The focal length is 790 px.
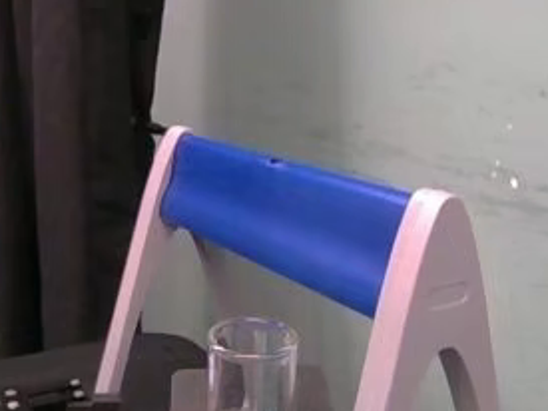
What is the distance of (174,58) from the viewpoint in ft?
4.83

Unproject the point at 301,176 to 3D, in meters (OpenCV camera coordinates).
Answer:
(0.016, -0.019, 0.496)

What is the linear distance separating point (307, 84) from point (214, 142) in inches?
21.94

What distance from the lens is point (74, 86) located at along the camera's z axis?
3.135ft

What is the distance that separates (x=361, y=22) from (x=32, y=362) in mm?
573

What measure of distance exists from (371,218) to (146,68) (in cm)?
86.4

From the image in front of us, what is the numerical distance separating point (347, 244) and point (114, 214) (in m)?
0.61

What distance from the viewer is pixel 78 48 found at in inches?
37.45

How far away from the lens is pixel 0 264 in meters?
1.08

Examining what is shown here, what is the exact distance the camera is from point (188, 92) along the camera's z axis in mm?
1440

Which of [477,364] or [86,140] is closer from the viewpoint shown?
[477,364]

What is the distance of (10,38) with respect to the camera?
104.9cm

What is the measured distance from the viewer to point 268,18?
3.915 feet

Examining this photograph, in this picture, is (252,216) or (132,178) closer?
(252,216)

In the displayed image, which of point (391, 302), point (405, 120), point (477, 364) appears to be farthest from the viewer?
point (405, 120)

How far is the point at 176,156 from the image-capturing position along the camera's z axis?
62.7cm

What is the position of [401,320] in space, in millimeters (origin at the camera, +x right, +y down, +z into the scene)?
(62, 56, 405)

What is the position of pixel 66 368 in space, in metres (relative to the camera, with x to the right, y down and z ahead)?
(-0.216, 0.167, 0.820)

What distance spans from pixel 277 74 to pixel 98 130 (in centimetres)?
32.0

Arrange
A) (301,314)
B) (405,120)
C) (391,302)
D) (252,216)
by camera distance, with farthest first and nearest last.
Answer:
(301,314) → (405,120) → (252,216) → (391,302)

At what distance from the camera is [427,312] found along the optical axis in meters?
0.41

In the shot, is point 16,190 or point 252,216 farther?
point 16,190

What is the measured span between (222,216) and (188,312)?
897 mm
